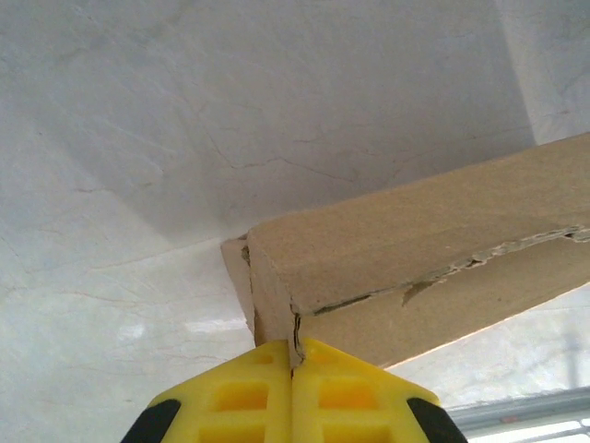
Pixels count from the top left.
### Which one is closer to the lens, the point at <48, 125> or the point at <371, 186>, in this image?
The closer one is the point at <48, 125>.

### Find the distance between the point at <20, 130> and the point at <48, 125>.
Close to 1.6 cm.

### Depth estimate for the point at <20, 130>, please.
That's 22.3 cm.

### How far from the camera would you say the point at <490, 408> is?
35.7 cm, roughly.

